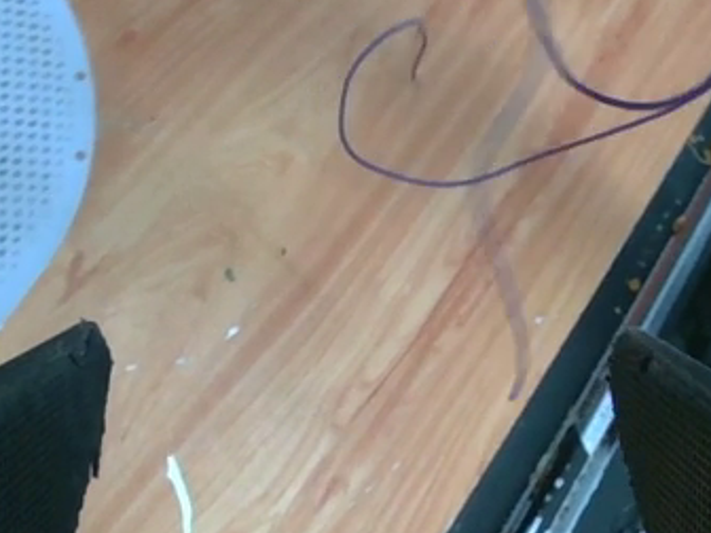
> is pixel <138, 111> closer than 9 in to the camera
No
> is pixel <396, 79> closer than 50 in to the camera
Yes
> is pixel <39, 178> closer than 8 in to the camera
No
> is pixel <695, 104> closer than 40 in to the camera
Yes
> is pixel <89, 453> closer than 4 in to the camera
No
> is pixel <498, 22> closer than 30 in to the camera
Yes
